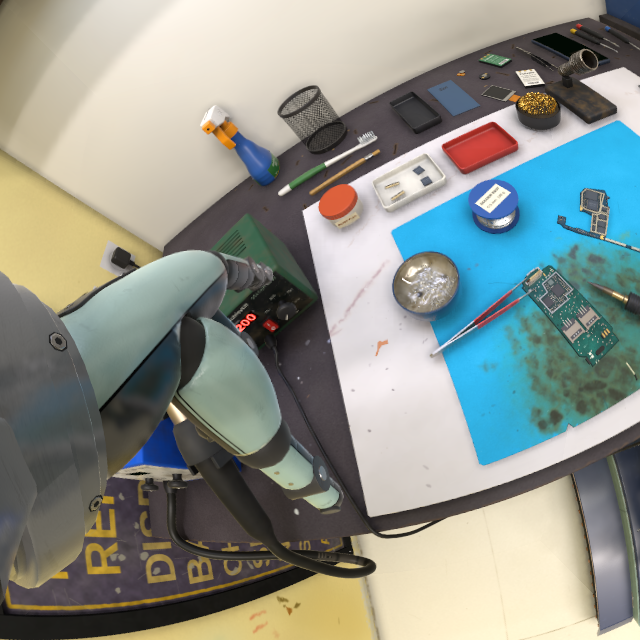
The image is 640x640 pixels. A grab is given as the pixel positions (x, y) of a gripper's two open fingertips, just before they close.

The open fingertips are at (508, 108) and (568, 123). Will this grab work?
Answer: Yes

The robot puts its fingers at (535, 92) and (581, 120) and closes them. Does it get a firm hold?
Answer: No

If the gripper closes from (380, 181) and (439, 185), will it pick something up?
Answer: No

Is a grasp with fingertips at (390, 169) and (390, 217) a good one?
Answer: Yes

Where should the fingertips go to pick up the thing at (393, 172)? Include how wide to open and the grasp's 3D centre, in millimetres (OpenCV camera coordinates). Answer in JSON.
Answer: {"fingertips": [[404, 161], [424, 201]], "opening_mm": 84, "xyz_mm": [117, -173, 367]}

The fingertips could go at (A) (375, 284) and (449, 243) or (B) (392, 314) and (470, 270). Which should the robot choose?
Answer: B

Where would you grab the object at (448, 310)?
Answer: [[392, 313], [468, 268]]

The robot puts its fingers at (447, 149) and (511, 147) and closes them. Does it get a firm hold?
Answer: No

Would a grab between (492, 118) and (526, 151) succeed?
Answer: No

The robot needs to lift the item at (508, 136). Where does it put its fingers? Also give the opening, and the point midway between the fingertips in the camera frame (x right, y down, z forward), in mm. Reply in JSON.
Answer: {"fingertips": [[476, 125], [509, 162]], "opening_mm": 89, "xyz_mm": [213, -219, 323]}

